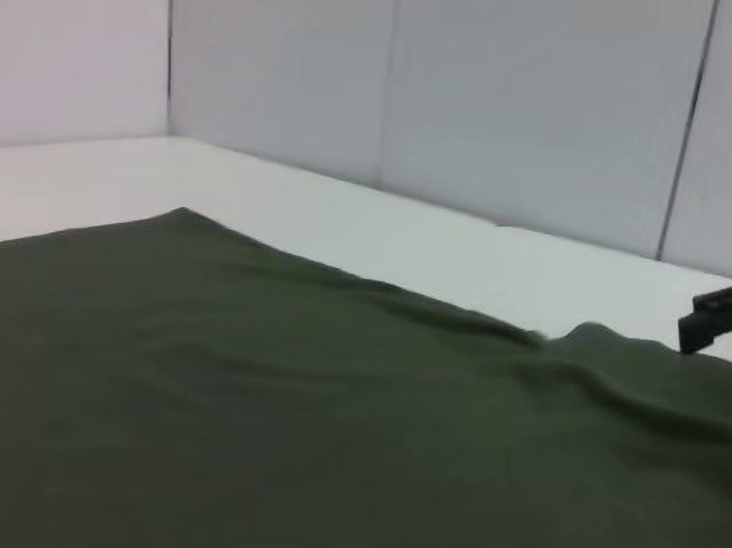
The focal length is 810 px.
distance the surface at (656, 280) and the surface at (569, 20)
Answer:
About 299 mm
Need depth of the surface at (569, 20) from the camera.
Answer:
About 879 mm
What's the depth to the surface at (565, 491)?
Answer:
About 419 mm
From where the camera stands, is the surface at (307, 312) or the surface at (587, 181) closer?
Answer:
The surface at (307, 312)
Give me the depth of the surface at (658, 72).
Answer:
About 840 mm
